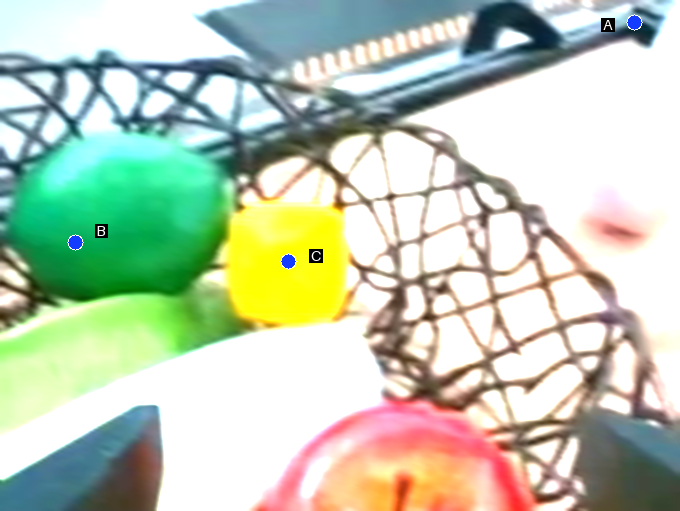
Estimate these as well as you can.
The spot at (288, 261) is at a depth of 276 millimetres.
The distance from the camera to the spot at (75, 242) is 271 millimetres.
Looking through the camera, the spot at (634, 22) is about 712 millimetres away.
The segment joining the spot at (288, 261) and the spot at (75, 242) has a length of 78 millimetres.
